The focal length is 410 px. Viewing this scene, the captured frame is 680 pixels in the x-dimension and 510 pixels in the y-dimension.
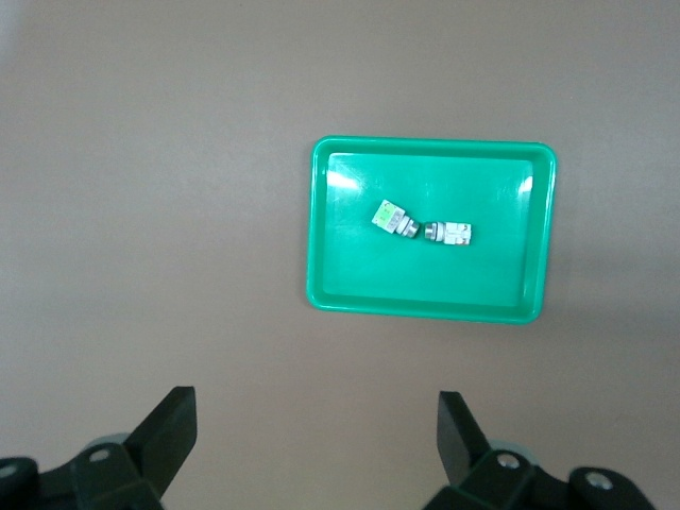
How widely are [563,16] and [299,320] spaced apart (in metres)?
0.568

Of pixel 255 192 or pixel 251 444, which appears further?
pixel 251 444

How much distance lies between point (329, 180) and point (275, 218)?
101 millimetres

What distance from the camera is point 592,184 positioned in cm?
57.5

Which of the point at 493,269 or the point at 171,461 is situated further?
the point at 493,269

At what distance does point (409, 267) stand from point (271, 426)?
1.125 ft

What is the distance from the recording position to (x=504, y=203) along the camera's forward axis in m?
0.588

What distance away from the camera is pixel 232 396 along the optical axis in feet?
2.196

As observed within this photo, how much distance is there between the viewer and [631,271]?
58.3cm

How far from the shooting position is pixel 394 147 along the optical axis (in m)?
0.579

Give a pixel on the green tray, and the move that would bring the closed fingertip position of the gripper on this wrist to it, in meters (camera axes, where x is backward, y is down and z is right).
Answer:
[425, 310], offset (-0.439, 0.013, 0.131)

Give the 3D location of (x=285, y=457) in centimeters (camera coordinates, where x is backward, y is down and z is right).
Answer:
(-67.3, 32.5, -9.5)

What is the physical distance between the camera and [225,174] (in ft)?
2.051

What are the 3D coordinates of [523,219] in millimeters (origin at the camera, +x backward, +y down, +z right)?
(-588, -58, 258)

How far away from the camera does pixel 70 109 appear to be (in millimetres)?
637

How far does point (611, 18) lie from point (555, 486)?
659mm

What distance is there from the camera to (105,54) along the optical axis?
0.621 meters

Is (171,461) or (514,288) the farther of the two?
(514,288)
